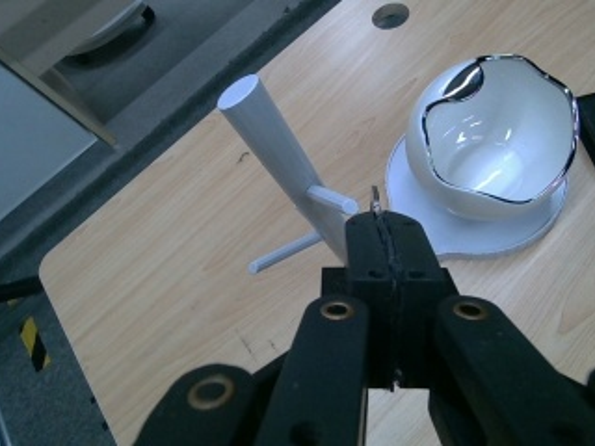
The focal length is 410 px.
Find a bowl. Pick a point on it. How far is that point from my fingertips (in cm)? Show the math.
Where the fingertips would meet: at (373, 250), depth ≈ 11.4 cm
Bowl: at (493, 125), depth ≈ 37.8 cm
Forward = object depth - fingertip depth = 37.8 - 11.4 = 26.4 cm
Right of the fingertips ≈ 13.6 cm
Down from the fingertips ≈ -10.0 cm
Straight-line distance = √(forward² + right² + down²) = √(26.4² + 13.6² + (-10.0)²) = 31.3 cm
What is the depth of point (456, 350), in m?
0.064
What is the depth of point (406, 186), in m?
0.399
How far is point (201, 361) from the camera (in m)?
0.388
